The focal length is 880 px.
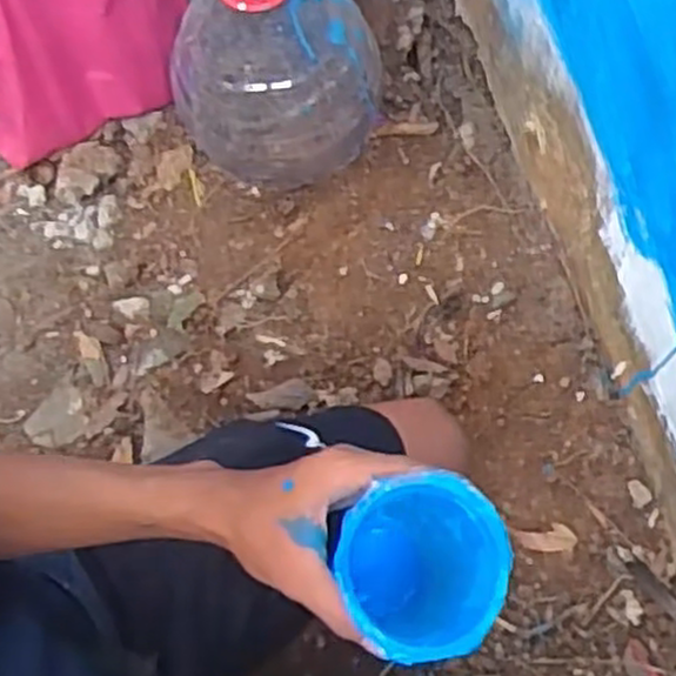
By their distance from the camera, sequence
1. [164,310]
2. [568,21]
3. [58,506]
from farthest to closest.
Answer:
[164,310]
[568,21]
[58,506]

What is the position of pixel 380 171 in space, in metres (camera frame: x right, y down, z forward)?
(0.053, -0.208, 1.081)

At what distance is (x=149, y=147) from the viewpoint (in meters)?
1.124

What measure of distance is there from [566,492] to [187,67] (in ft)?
1.986

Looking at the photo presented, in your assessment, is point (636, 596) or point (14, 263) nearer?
point (636, 596)

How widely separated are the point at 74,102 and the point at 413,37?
446mm

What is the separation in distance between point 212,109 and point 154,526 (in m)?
0.560

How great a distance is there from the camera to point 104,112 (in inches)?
43.51

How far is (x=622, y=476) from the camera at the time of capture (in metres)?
0.865

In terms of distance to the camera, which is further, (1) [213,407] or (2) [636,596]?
(1) [213,407]

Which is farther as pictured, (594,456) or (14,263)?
(14,263)

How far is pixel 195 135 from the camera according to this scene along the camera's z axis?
1.108 metres

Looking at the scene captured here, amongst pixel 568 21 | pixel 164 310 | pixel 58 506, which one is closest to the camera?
pixel 58 506

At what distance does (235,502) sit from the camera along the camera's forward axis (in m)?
0.523

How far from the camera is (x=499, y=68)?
40.12 inches

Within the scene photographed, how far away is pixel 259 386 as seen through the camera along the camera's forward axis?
0.971 m

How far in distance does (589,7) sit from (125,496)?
0.561 meters

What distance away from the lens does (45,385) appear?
1.039 meters

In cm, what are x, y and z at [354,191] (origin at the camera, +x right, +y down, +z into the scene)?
(2.0, -17.8, 105.5)

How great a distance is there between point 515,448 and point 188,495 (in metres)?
0.450

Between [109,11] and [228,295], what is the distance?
1.118 feet

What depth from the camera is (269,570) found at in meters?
0.514

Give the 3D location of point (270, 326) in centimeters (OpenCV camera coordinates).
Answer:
(-7.4, -1.5, 99.5)
